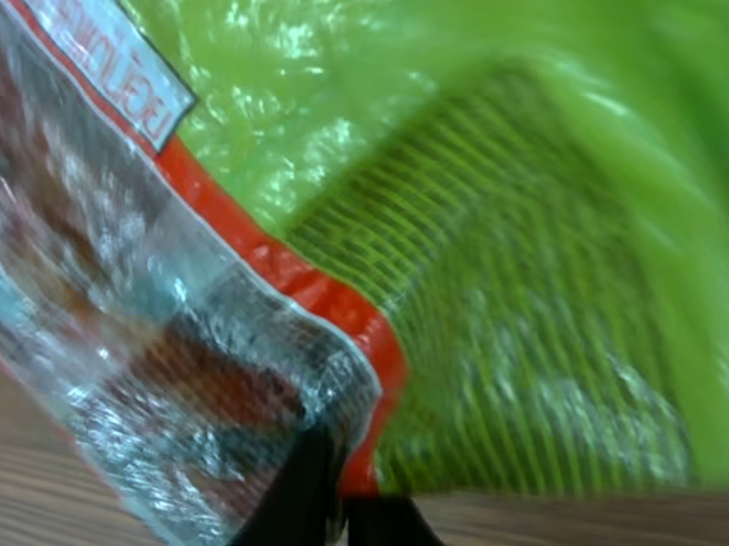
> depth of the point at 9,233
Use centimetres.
Approximately 12.6 cm.
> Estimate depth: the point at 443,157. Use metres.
Approximately 0.082 m.
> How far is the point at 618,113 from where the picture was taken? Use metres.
Approximately 0.070 m.
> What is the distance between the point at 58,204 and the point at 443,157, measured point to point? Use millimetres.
Approximately 95 mm.
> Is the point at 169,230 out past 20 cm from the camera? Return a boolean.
False
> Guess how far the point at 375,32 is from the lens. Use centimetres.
Approximately 7.8 cm.
